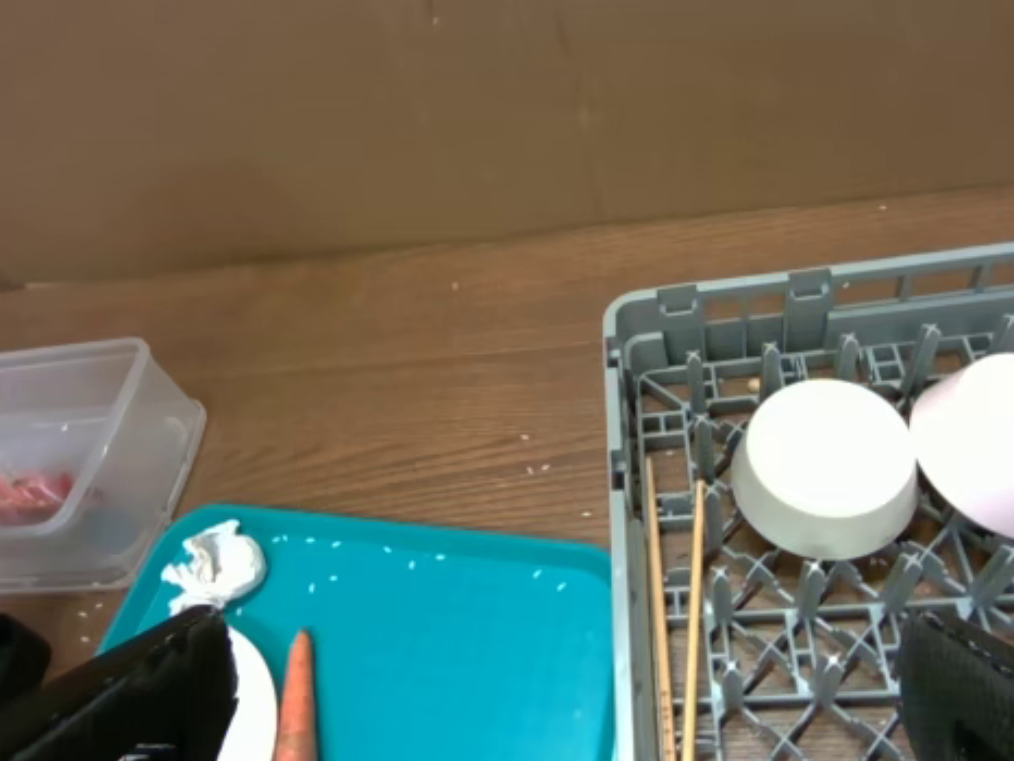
* **viewer distance to the small white bowl @ (825, 457):** 43 cm
* **the small white bowl @ (825, 457) breadth:** 11 cm
